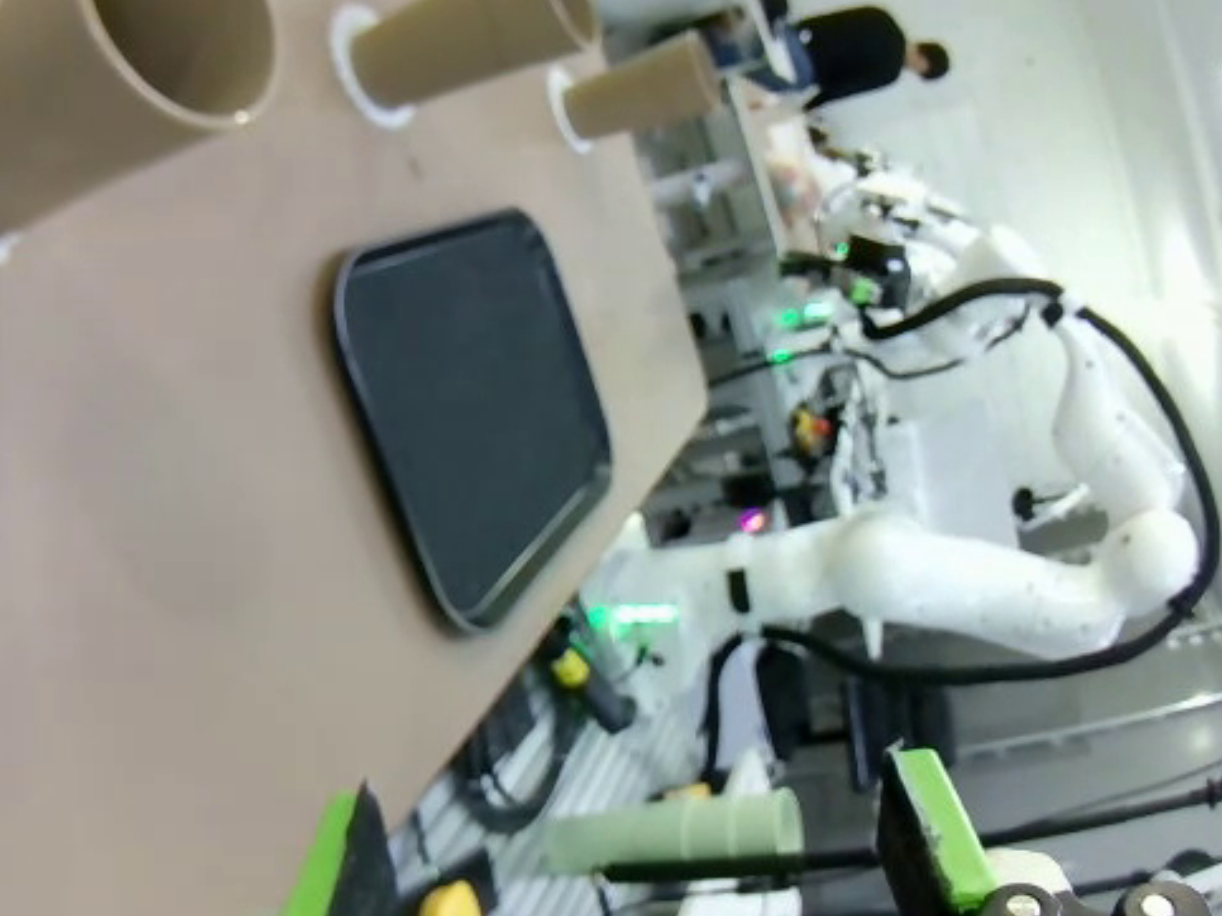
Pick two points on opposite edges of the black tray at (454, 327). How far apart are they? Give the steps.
Actual span ~ 25.7 cm
Edge pixels: (422, 236), (534, 575)
Span in the image = sqrt((534 - 422)**2 + (575 - 236)**2) = 357 px
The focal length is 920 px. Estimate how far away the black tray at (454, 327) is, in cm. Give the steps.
Depth = focal length * actual span / span in the image = 920 * 25.7 / 357 = 66.2 cm
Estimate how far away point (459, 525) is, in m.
0.602
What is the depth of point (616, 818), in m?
0.876
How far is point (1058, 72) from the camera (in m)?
4.001
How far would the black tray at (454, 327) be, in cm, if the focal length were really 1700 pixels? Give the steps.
Depth = focal length * actual span / span in the image = 1700 * 25.7 / 357 = 122.4 cm
